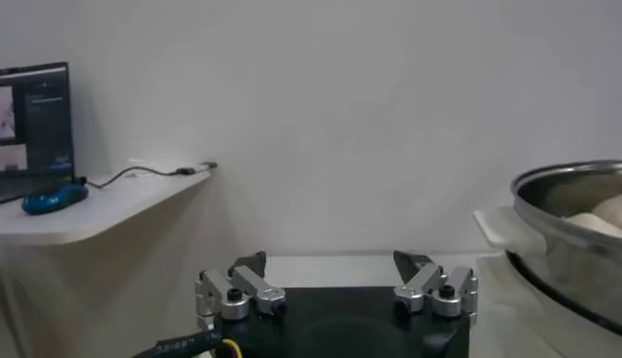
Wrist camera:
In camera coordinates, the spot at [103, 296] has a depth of 827 millimeters.
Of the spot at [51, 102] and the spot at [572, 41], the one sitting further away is the spot at [51, 102].
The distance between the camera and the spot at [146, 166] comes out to 711 millimeters.
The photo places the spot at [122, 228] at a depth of 766 millimeters.
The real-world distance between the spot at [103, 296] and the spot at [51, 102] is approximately 491 millimeters.
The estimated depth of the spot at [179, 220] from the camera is 736 millimeters.
